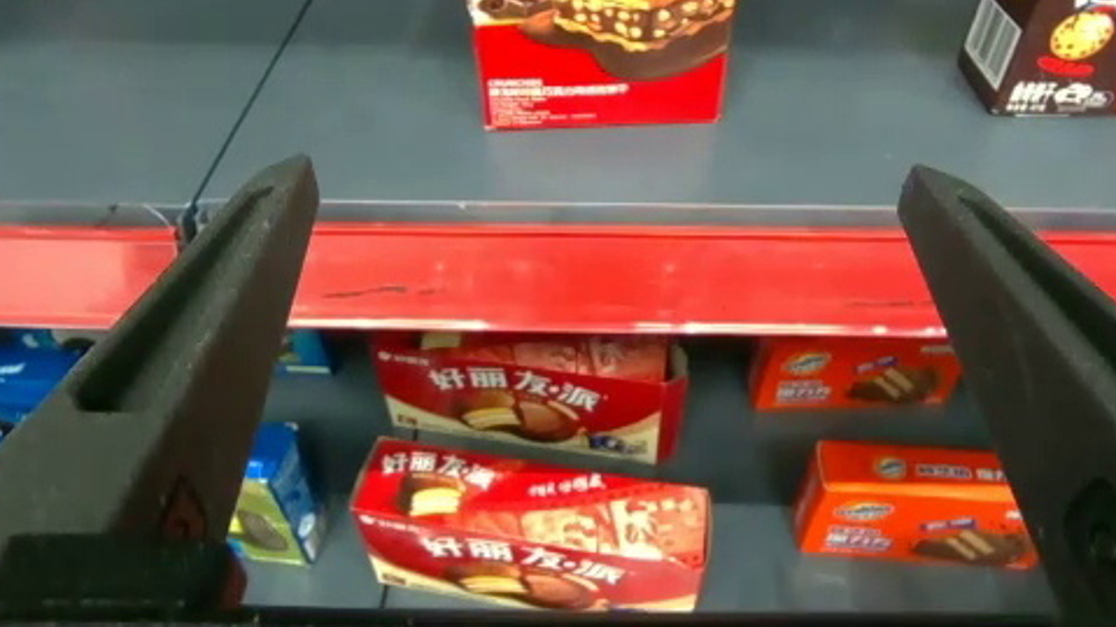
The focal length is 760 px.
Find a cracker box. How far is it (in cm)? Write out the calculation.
Pixel: (495, 530)
Edges: (352, 507), (704, 562)
Size in the image = √((704 − 352)² + (562 − 507)²) = 356 px
True size ≈ 24.3 cm
Depth = focal length × true size ÷ size in the image = 760 × 24.3 ÷ 356 = 51.9 cm
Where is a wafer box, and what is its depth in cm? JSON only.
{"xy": [902, 502], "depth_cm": 54.8}
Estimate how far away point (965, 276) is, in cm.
10.5
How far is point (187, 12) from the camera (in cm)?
40.7
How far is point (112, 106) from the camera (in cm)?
34.5
